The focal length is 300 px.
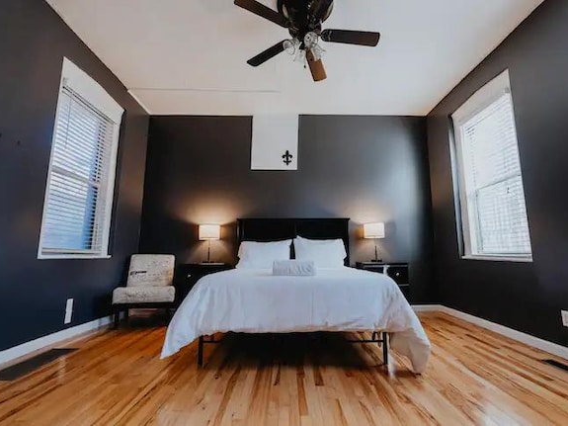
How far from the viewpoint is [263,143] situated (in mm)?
4606

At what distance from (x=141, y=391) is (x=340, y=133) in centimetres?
404

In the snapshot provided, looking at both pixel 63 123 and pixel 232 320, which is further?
pixel 63 123

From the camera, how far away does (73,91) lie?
3.06 meters

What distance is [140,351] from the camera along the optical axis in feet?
8.38

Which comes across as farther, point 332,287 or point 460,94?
point 460,94

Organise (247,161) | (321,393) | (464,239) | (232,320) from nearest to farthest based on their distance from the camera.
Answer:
1. (321,393)
2. (232,320)
3. (464,239)
4. (247,161)

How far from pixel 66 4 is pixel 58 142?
1205 mm

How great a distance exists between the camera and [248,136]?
4.64 m

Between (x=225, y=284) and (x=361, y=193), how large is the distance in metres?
2.94

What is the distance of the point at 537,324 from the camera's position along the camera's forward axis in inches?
99.4

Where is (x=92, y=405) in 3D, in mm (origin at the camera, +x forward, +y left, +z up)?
(1611, 1009, -1019)

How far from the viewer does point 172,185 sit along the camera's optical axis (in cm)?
457

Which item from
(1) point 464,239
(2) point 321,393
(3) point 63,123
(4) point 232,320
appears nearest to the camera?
(2) point 321,393

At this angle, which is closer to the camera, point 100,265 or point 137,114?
point 100,265

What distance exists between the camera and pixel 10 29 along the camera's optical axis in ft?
7.66

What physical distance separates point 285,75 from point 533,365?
3638 mm

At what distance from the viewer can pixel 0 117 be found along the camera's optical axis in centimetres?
227

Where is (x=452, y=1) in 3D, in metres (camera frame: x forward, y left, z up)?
(2.51, -1.47, 1.83)

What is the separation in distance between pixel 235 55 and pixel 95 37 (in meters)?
1.39

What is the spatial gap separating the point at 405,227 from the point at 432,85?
198cm

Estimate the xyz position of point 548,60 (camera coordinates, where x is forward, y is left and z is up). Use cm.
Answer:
(246, -228, 131)

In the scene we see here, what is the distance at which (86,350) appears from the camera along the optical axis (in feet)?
8.45
